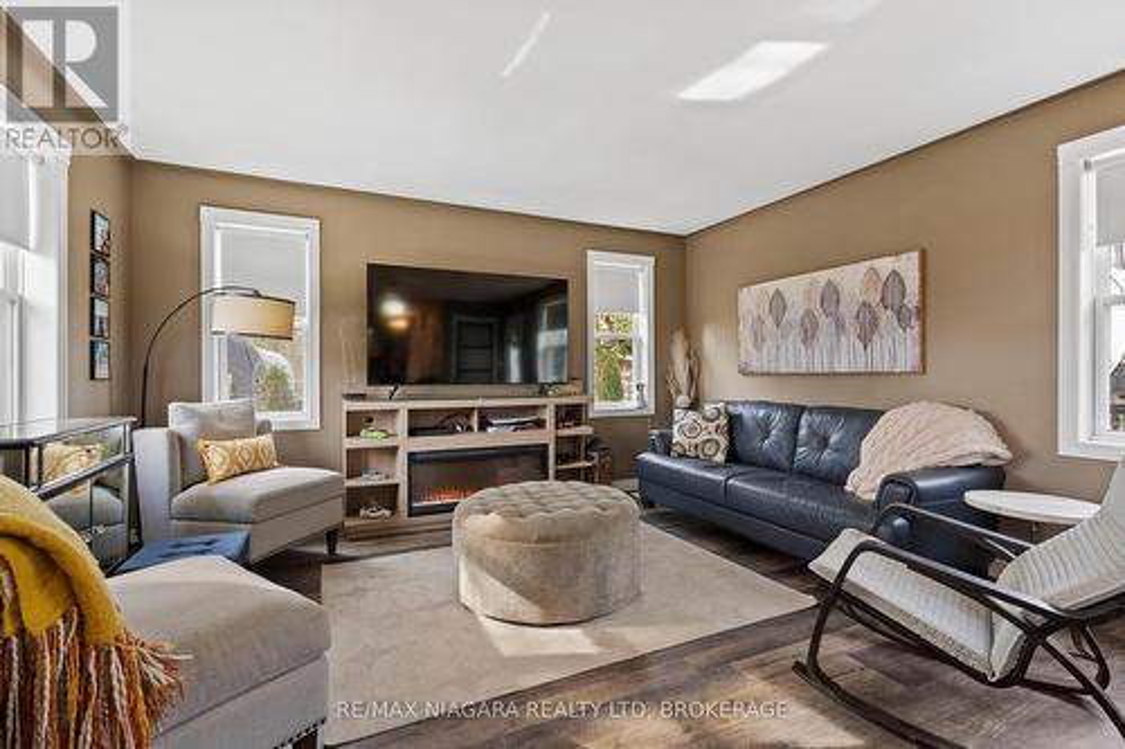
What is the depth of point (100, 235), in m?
3.156
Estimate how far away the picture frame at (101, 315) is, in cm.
319.7
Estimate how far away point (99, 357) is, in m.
3.213
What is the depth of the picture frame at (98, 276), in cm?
318.0
